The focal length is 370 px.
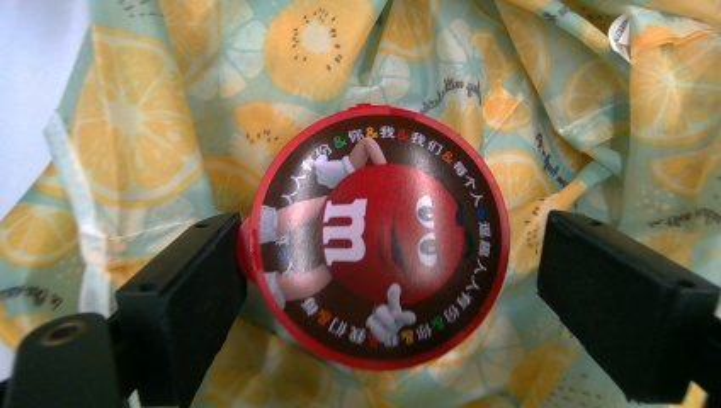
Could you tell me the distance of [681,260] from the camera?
0.392 feet

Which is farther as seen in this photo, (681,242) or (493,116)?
(493,116)

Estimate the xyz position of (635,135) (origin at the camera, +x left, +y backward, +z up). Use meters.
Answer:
(-0.108, -0.144, 0.027)

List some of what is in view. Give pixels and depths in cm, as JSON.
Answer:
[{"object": "red lid", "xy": [380, 237], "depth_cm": 7.3}]

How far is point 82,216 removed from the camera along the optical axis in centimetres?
10.6

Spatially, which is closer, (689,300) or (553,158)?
(689,300)

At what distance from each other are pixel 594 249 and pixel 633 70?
0.100m

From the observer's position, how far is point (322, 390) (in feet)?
0.431

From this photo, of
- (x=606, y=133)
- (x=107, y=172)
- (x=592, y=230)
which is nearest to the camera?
(x=592, y=230)

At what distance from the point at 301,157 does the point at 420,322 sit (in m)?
0.046

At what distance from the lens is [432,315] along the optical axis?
8.7cm

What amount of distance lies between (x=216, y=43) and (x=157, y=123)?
5.0cm

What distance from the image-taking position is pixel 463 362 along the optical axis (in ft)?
0.518

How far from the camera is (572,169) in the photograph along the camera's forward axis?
0.572 ft

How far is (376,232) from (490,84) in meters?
0.123

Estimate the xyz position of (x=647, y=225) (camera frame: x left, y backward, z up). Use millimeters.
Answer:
(-115, -147, -9)

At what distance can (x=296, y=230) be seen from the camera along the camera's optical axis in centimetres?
7.3

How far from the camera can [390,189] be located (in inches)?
2.94
